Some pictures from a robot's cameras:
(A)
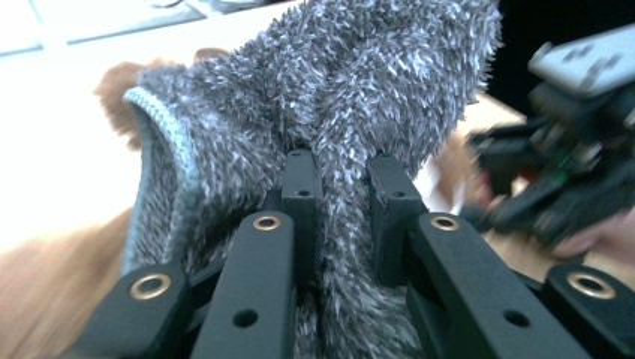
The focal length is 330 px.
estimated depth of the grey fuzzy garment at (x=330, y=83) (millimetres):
118
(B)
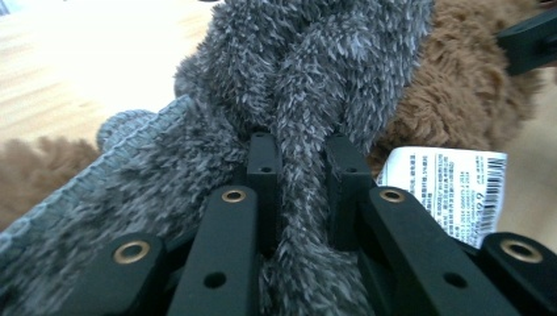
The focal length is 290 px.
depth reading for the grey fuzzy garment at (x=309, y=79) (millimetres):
103
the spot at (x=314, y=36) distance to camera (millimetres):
109
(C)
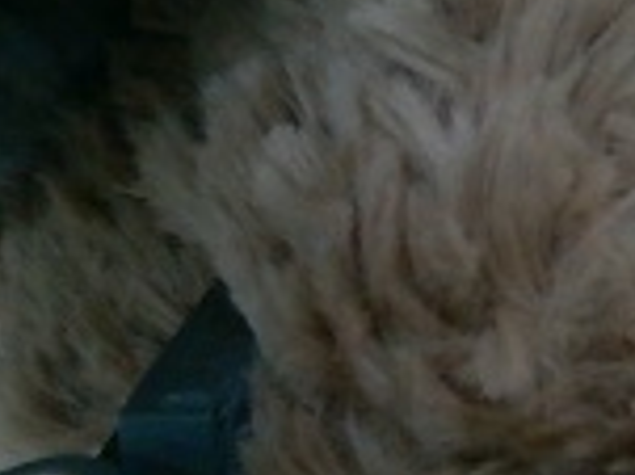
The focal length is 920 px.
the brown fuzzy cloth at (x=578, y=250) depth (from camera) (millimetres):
71
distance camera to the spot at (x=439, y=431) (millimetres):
72
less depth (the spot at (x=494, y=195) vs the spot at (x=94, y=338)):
spot at (x=494, y=195)
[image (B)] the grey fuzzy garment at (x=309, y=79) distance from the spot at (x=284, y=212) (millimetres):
48
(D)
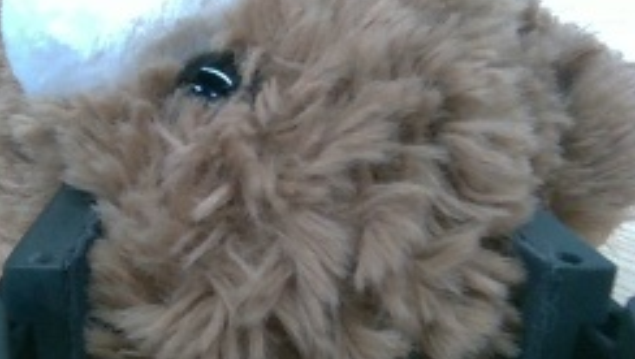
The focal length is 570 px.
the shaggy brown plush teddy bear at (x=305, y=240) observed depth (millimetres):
73
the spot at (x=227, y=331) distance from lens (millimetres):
71
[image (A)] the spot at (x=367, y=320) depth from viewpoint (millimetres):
81
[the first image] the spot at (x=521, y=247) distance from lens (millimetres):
279
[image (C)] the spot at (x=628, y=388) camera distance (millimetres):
69
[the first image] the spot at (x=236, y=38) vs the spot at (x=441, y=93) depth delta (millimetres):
335
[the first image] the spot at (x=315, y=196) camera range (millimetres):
82
